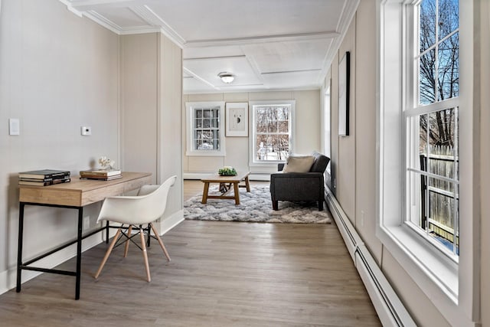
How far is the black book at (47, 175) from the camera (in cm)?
216.0
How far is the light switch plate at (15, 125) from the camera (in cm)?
218.4
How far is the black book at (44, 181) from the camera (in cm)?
214.2
